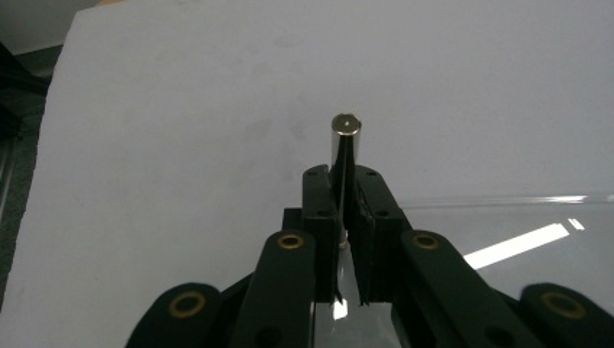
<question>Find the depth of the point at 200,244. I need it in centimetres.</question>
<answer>I'd estimate 12.8 centimetres.</answer>
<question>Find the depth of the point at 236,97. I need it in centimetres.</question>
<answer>I'd estimate 17.1 centimetres.</answer>
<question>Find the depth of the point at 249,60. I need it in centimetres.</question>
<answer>I'd estimate 18.7 centimetres.</answer>
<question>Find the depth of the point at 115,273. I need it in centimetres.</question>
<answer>I'd estimate 12.4 centimetres.</answer>
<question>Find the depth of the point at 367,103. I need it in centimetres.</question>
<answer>I'd estimate 16.2 centimetres.</answer>
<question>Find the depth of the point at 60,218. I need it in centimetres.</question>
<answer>I'd estimate 13.9 centimetres.</answer>
